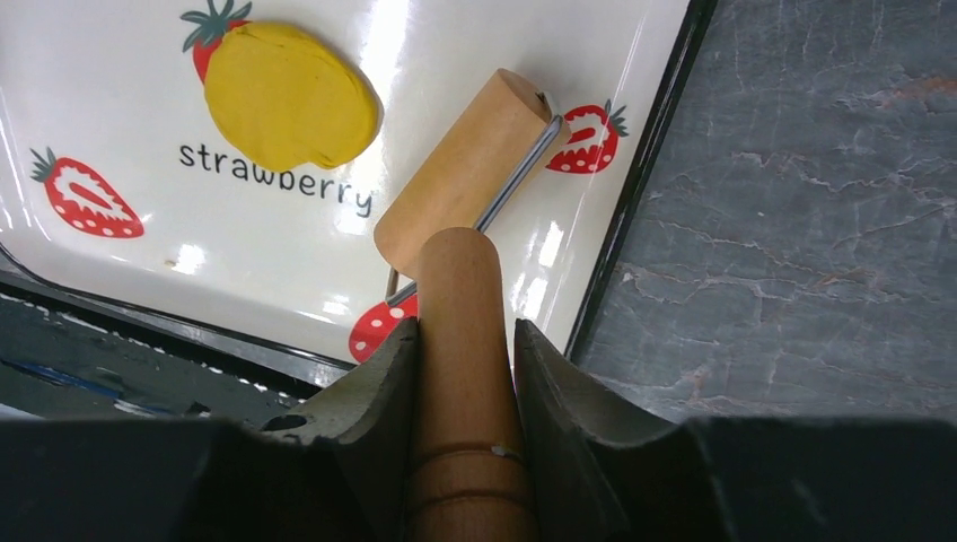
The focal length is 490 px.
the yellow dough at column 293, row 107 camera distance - 0.229 meters
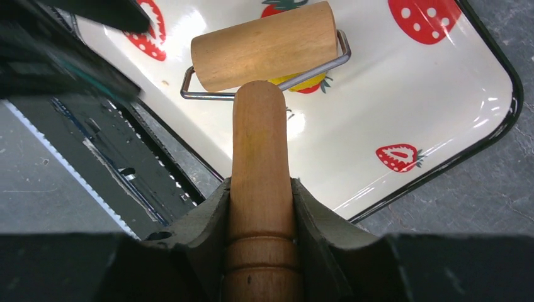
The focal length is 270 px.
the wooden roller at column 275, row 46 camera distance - 0.168 meters
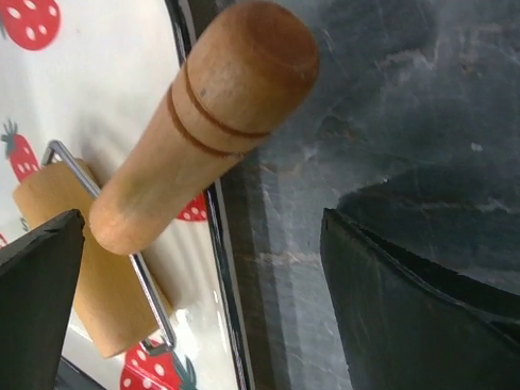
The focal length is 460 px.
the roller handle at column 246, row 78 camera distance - 0.099 meters
